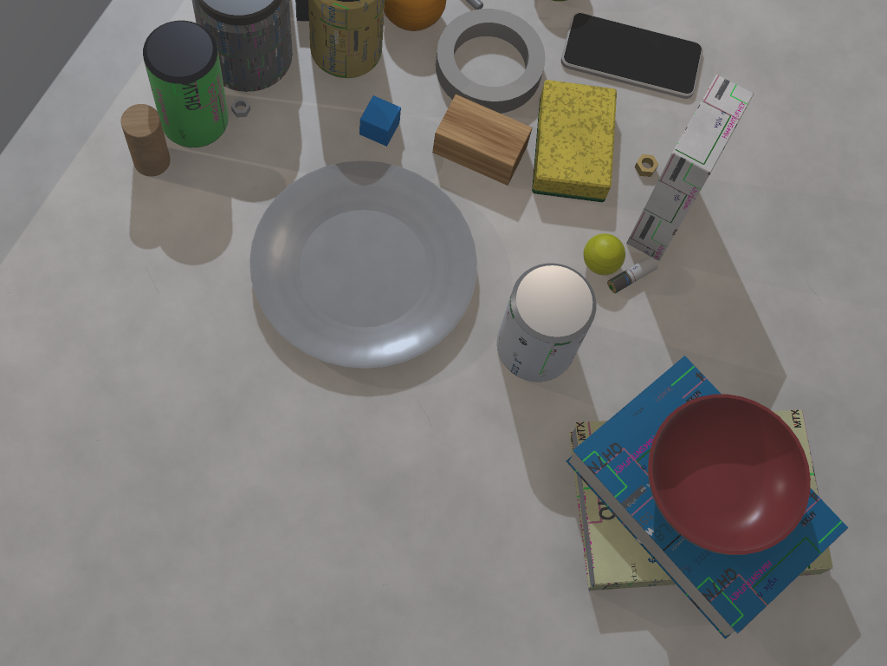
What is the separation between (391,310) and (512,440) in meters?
0.17

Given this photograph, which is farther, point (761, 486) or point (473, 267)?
point (473, 267)

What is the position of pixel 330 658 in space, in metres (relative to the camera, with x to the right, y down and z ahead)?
(-0.095, 0.274, 1.034)

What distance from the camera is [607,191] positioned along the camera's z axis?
3.900ft

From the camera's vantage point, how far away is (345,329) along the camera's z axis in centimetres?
113.5

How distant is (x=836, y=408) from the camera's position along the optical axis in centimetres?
115.2

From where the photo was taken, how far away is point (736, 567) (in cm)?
102.2

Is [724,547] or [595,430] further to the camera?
[595,430]

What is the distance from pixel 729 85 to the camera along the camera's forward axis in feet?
3.48

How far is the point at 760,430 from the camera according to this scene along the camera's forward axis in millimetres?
1045

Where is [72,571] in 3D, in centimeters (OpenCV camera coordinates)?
(-31.5, 20.3, 104.3)

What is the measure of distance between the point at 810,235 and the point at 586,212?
8.81 inches

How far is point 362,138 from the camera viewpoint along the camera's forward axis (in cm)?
121.6

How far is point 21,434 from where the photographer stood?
108.2cm

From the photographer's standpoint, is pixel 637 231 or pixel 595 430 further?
pixel 637 231

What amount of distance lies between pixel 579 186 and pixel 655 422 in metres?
0.26

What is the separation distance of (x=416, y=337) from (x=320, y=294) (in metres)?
0.10
